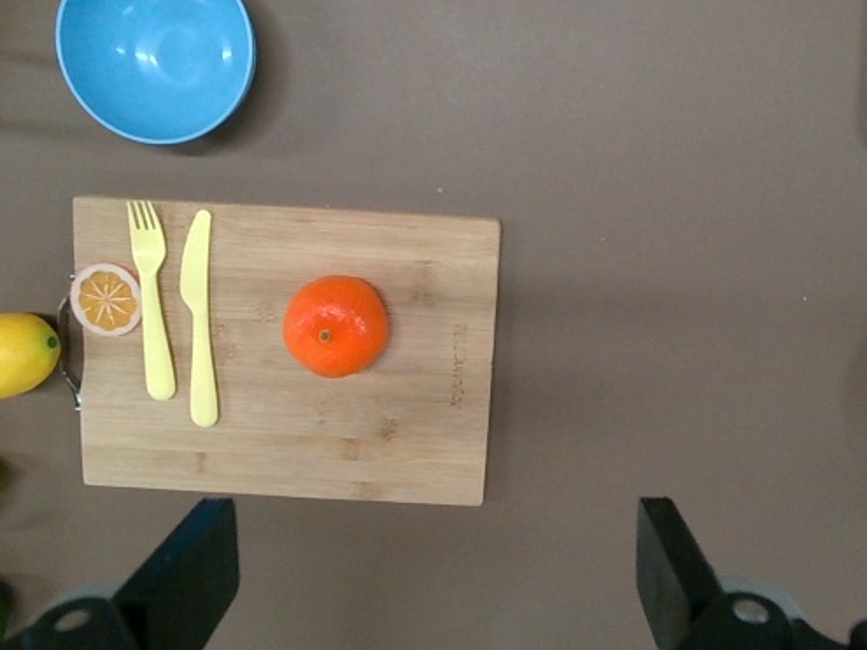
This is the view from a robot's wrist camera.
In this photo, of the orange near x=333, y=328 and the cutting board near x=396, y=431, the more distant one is the cutting board.
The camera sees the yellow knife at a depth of 52.7 centimetres.
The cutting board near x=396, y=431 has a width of 32.6 centimetres.
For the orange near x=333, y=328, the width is 7.4 centimetres.
